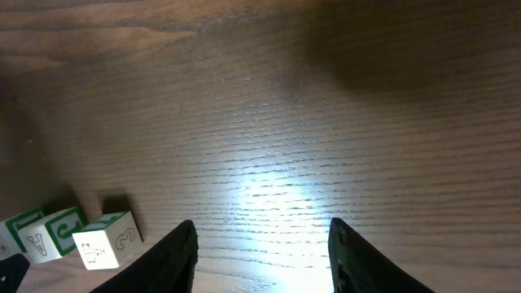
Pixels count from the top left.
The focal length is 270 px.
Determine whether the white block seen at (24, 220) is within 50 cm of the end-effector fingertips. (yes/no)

yes

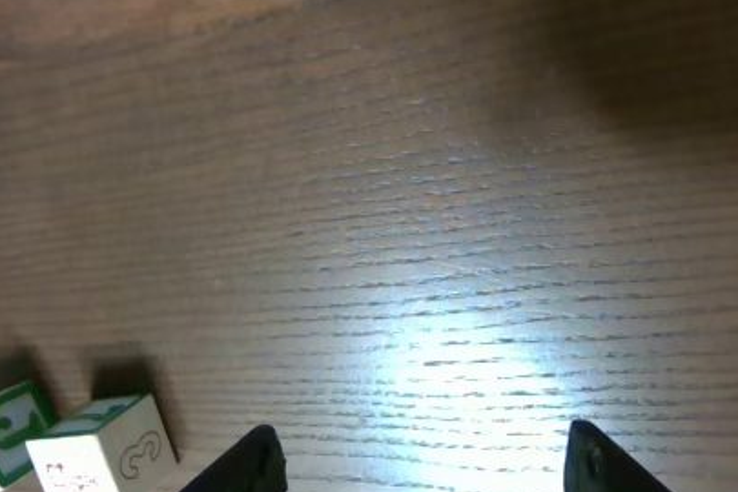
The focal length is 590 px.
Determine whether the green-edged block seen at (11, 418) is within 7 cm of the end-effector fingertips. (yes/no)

no

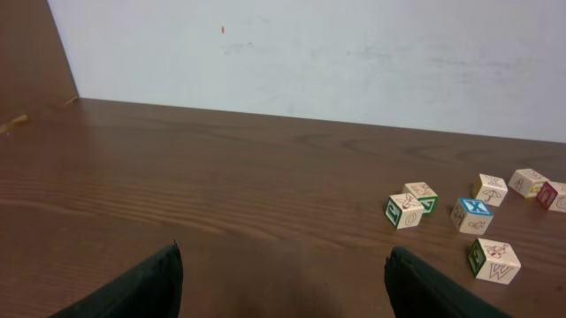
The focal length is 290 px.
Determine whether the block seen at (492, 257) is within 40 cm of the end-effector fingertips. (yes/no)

yes

